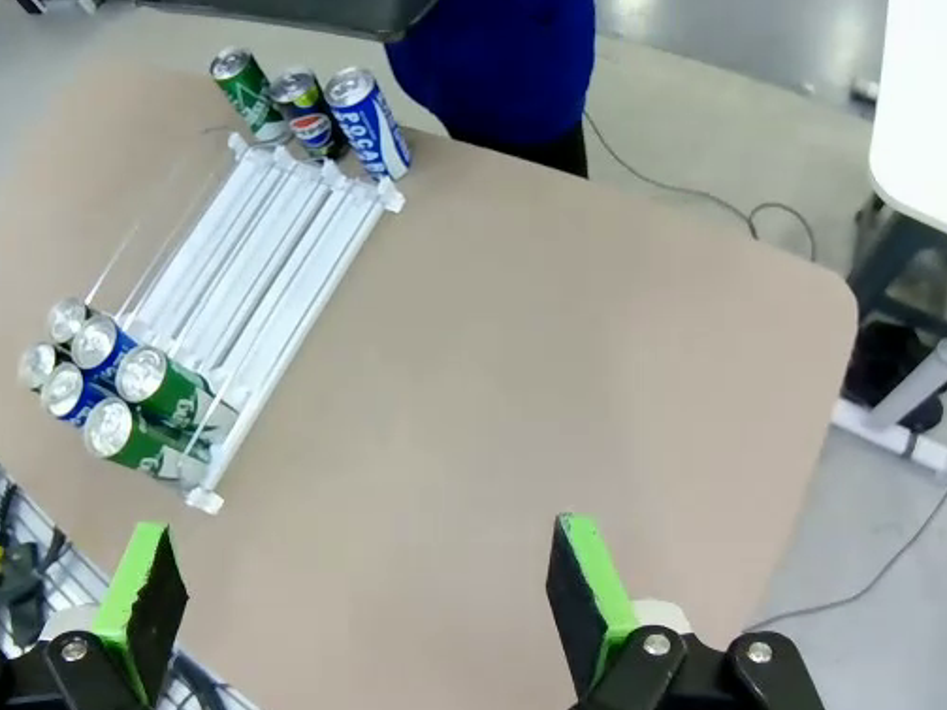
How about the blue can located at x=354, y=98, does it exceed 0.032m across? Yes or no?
Yes
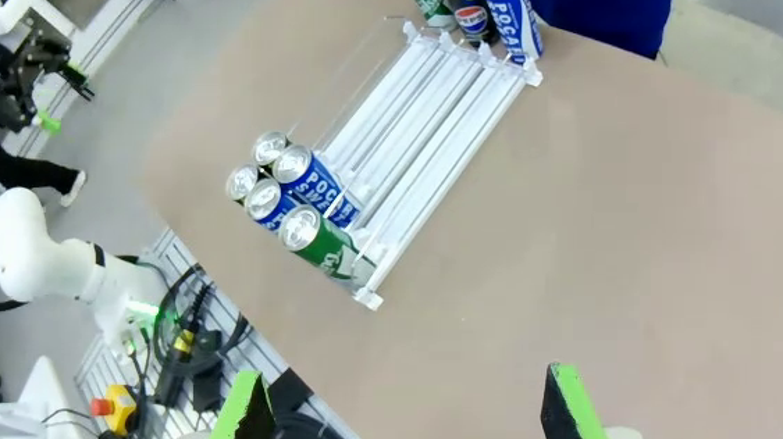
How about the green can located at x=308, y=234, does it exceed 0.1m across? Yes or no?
No
